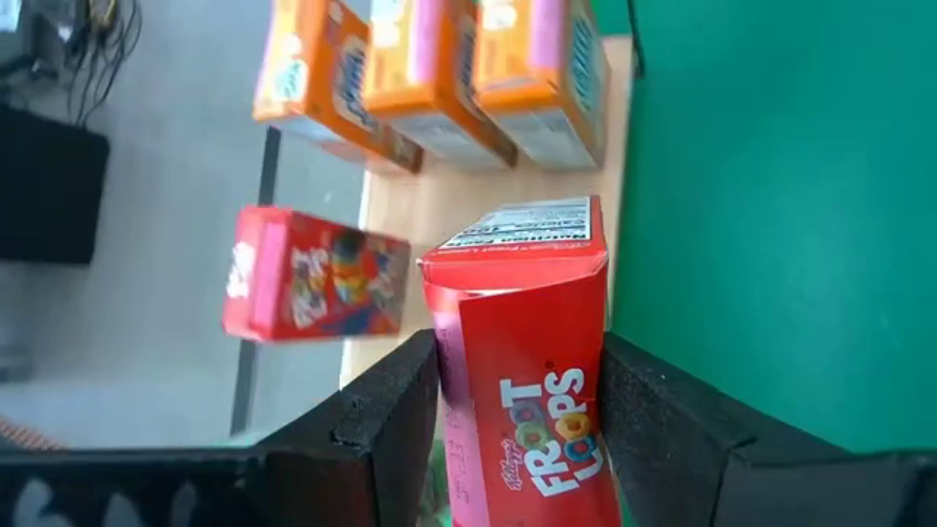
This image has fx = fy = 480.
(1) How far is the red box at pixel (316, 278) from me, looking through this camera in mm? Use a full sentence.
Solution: From the look of it, the red box at pixel (316, 278) is 277 millimeters from the camera.
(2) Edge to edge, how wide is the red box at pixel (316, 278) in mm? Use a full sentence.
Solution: The red box at pixel (316, 278) is approximately 68 millimeters in width.
